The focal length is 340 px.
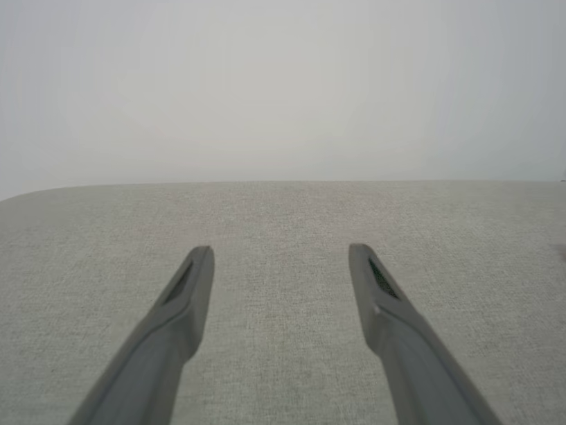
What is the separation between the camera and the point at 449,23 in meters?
0.518

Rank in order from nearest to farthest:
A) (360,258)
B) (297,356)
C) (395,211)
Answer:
(360,258) → (297,356) → (395,211)

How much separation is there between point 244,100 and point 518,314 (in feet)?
1.531

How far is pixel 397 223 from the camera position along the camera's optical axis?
33.9cm

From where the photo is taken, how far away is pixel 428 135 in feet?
2.021

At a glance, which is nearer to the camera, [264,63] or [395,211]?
[395,211]

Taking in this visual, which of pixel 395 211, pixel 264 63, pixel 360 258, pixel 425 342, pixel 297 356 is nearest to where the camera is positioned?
pixel 425 342

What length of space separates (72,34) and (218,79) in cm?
21.7

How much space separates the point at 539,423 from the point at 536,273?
13.4cm

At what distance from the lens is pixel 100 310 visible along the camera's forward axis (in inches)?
10.06

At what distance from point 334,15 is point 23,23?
1.476ft

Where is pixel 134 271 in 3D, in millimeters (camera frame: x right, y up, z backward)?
(-126, -50, -291)

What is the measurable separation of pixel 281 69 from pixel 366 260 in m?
0.502

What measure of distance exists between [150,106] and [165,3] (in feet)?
0.506

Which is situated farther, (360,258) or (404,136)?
(404,136)

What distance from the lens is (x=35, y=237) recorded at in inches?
13.56

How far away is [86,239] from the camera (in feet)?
1.105

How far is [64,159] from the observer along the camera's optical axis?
0.574m

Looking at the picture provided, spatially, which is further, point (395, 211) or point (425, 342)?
point (395, 211)

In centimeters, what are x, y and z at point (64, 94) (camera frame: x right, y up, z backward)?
(-34.1, 18.5, -52.1)

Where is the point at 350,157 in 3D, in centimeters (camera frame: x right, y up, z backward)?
(12.5, 10.2, -62.3)

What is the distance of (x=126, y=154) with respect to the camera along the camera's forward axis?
58.0 centimetres

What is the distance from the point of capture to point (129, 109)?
0.543 meters
